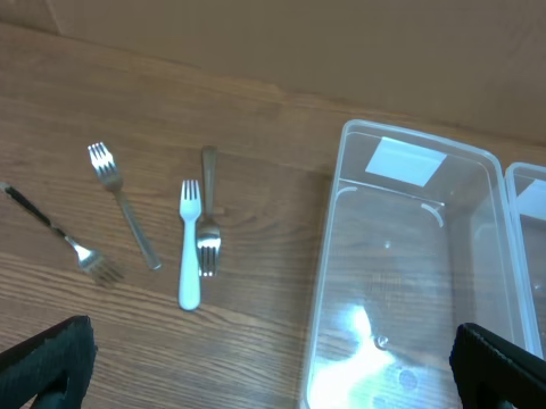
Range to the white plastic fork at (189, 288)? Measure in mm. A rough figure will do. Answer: It's about 391mm away.
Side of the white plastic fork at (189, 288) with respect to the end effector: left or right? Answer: Left, judging by the image.
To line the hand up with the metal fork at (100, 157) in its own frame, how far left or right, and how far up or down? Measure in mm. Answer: The alignment correction needed for the metal fork at (100, 157) in the tool frame is 219mm to the left and 76mm down.
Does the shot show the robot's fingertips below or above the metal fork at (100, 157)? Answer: In the shot, the robot's fingertips are below the metal fork at (100, 157).
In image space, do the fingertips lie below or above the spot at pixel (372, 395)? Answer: The fingertips appear above the spot at pixel (372, 395) in the image.
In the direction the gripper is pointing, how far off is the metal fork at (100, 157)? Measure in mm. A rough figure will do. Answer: It's 369mm.
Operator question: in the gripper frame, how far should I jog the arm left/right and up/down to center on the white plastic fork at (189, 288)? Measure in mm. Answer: It's 91mm to the left and 178mm down in the gripper's frame.
